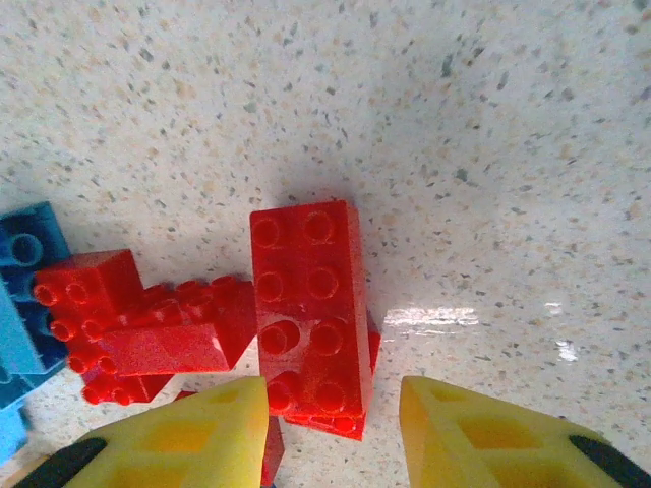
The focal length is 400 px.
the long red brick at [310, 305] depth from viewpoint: 12 cm
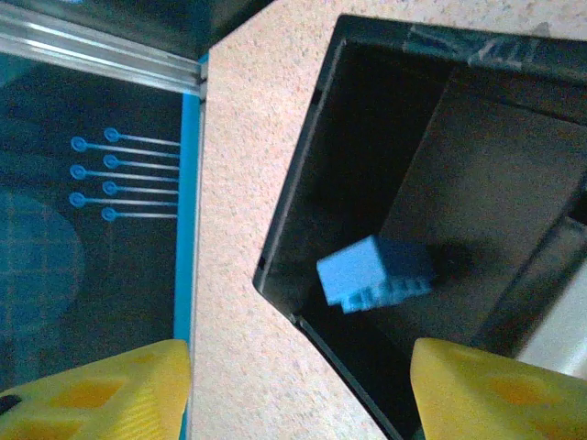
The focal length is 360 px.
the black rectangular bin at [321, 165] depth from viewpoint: 17 cm
